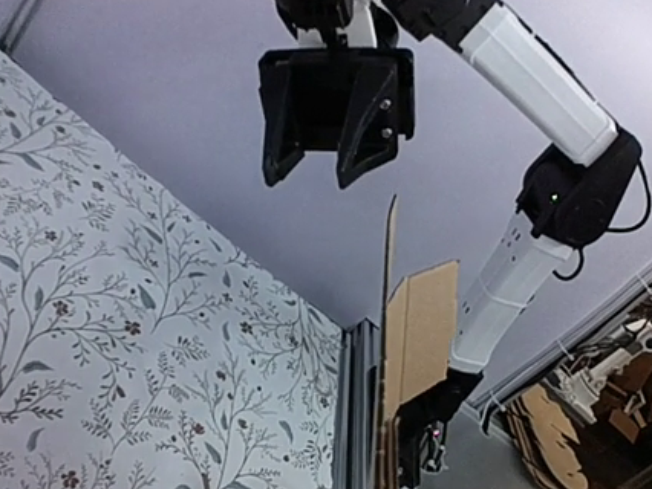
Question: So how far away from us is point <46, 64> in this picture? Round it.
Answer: About 70 cm.

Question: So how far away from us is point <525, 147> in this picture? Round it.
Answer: About 71 cm.

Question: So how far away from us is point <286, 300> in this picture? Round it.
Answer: About 73 cm.

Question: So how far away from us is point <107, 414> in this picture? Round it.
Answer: About 39 cm.

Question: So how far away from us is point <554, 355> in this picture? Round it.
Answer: About 85 cm.

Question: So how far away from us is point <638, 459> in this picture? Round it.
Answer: About 373 cm.

